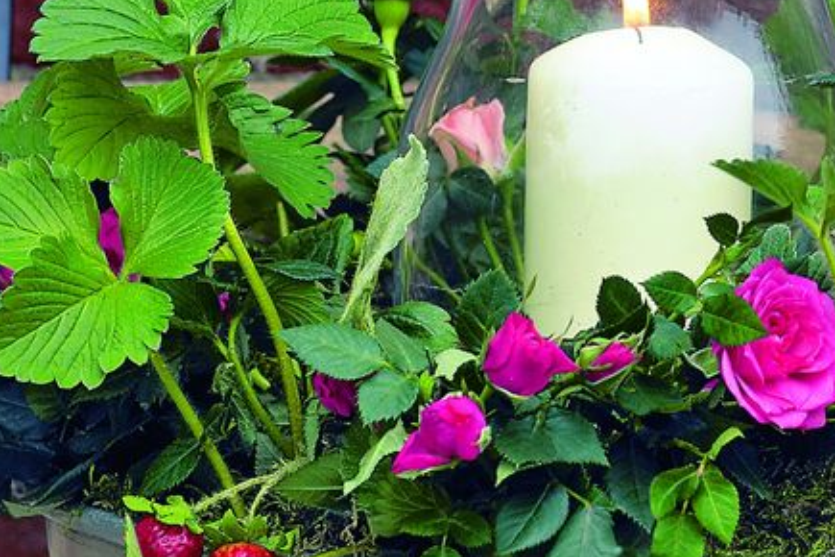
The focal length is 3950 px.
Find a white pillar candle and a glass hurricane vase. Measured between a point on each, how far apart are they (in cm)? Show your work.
White pillar candle: pixel (628, 154), depth: about 105.8 cm
Glass hurricane vase: pixel (622, 60), depth: about 106.3 cm
Gap in the image plane: about 2.6 cm
Depth gap = 106.3 - 105.8 = 0.5 cm
Total distance = sqrt(gap in the image plane^2 + depth gap^2) = sqrt(2.6^2 + 0.5^2) = 2.6 cm
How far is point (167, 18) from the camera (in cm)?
101.8
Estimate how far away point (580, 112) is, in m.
1.060
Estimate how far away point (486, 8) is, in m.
1.126
